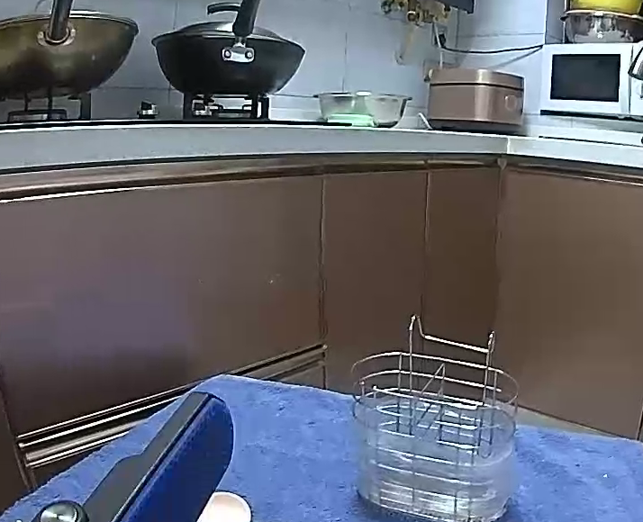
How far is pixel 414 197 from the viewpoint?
1093mm

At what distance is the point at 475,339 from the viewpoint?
136.3 centimetres

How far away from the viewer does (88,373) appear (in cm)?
69.5

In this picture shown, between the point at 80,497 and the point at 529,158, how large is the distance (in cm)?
117.2

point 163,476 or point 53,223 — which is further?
point 53,223

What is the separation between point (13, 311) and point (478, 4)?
1.86 m

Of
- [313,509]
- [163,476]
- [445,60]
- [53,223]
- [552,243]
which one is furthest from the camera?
[445,60]

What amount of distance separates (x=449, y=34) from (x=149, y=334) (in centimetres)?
165.4

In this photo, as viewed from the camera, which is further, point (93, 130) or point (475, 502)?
point (93, 130)

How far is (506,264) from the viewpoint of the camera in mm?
1339

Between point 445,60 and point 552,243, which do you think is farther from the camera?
point 445,60

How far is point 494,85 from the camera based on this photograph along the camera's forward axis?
160.6 centimetres

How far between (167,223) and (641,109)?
1.42 metres

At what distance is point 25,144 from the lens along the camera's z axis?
1.893 ft

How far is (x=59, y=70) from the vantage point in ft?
2.52

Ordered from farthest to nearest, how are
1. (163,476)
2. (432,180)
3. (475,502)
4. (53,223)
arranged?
(432,180) → (53,223) → (475,502) → (163,476)

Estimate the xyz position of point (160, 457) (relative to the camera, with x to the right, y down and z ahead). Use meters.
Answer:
(-0.032, 0.037, 0.098)

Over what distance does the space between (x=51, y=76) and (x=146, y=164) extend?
0.27 meters

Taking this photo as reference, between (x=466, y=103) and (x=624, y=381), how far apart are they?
0.98 m

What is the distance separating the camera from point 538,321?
4.260 ft

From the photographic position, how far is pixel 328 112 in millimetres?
1422

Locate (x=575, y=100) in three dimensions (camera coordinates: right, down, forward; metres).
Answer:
(0.816, -0.534, 1.621)

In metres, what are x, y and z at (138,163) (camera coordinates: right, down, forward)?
(-0.244, -0.122, 0.690)
